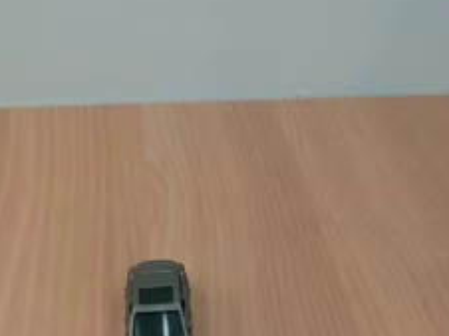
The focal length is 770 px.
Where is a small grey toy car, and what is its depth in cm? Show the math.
Pixel: (157, 289)
Edges: (126, 328), (191, 328)
Size in pixels = 191 - 126 = 65 px
Real size ≈ 2.5 cm
Distance from the camera = focal length × real size / size in pixels = 770 × 2.5 / 65 = 29.6 cm
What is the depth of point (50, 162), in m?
0.428
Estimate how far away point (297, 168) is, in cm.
41.8
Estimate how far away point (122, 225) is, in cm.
37.8
